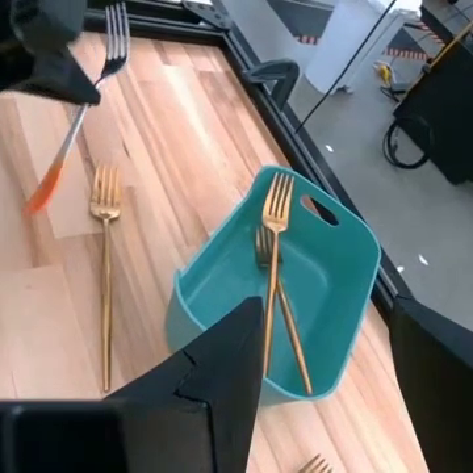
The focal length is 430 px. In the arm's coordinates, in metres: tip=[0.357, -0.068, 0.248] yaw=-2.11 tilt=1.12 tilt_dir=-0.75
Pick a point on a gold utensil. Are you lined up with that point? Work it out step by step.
Gold utensil: pixel (263, 235)
Where the gripper would land if lowered vertically: below the image
Error right in the image ≈ 0.054 m
Error up in the image ≈ 0.225 m
Image right, in the arm's axes = (cos(yaw), sin(yaw)) = (cos(-2.11), sin(-2.11)) = (-0.513, -0.858)
Image up, in the arm's axes = (-sin(yaw), cos(yaw)) = (0.858, -0.513)
Move = error right × image right + error up × image up = 0.054 × (-0.513, -0.858) + 0.225 × (0.858, -0.513) = (0.165, -0.162) m
New position = tip + move = (0.357, -0.068) + (0.165, -0.162) = (0.522, -0.230) m
Length of the move = √(0.165² + (-0.162)²) = 0.231 m
Lined up (within 0.02 m)? 0.231 ≥ 0.02, so no
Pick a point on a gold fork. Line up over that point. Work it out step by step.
Gold fork: pixel (105, 181)
Where the gripper would land if lowered vertically: below the image
Error right in the image ≈ -0.104 m
Error up in the image ≈ 0.259 m
Image right, in the arm's axes = (cos(yaw), sin(yaw)) = (cos(-2.11), sin(-2.11)) = (-0.513, -0.858)
Image up, in the arm's axes = (-sin(yaw), cos(yaw)) = (0.858, -0.513)
Move = error right × image right + error up × image up = -0.104 × (-0.513, -0.858) + 0.259 × (0.858, -0.513) = (0.276, -0.044) m
New position = tip + move = (0.357, -0.068) + (0.276, -0.044) = (0.633, -0.112) m
Length of the move = √(0.276² + (-0.044)²) = 0.279 m
Lined up before moving (within 0.02 m)? 0.279 ≥ 0.02, so no
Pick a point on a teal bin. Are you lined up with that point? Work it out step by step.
Teal bin: pixel (330, 250)
Where the gripper would land if lowered vertically: below the image
Error right in the image ≈ 0.132 m
Error up in the image ≈ 0.234 m
Image right, in the arm's axes = (cos(yaw), sin(yaw)) = (cos(-2.11), sin(-2.11)) = (-0.513, -0.858)
Image up, in the arm's axes = (-sin(yaw), cos(yaw)) = (0.858, -0.513)
Move = error right × image right + error up × image up = 0.132 × (-0.513, -0.858) + 0.234 × (0.858, -0.513) = (0.133, -0.233) m
New position = tip + move = (0.357, -0.068) + (0.133, -0.233) = (0.490, -0.301) m
Length of the move = √(0.133² + (-0.233)²) = 0.268 m
Lined up (within 0.02 m)? 0.268 ≥ 0.02, so no
